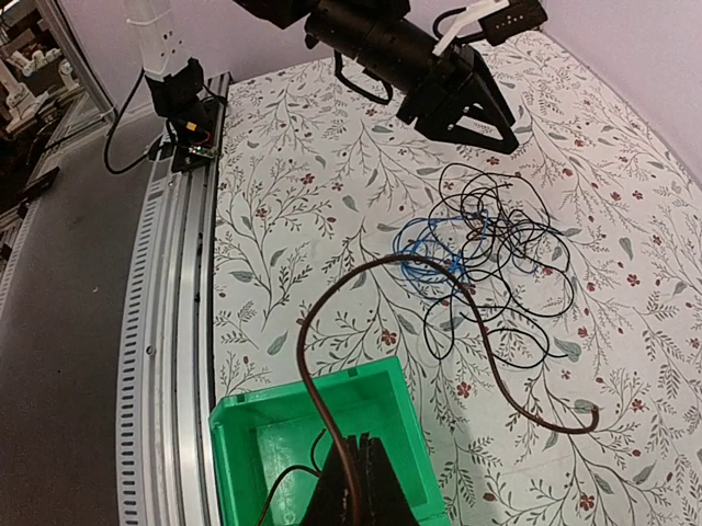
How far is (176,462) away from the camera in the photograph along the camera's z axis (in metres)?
0.310

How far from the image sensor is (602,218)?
0.388 meters

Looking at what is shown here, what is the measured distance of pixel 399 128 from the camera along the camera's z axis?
0.521 m

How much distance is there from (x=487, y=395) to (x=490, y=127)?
37.7cm

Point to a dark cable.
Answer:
[302, 338]

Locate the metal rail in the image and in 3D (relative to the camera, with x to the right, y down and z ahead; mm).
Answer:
(176, 307), at (-211, 57, 412)

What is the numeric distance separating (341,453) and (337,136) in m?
0.505

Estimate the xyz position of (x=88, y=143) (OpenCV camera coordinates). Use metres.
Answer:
(-0.616, -0.273, 0.694)

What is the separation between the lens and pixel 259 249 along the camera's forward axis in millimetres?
437

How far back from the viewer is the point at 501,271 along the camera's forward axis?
1.230 ft

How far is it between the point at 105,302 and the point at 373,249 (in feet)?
1.199

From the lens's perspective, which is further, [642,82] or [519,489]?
[642,82]

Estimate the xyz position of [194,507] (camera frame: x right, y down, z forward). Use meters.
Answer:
(-0.152, 0.239, 0.283)

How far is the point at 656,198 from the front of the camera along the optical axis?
390mm

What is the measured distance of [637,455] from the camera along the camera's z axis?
24.5 cm

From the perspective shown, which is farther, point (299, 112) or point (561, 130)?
point (299, 112)

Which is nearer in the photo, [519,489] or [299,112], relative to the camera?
[519,489]

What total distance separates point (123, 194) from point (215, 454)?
474 mm

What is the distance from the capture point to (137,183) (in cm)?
55.8
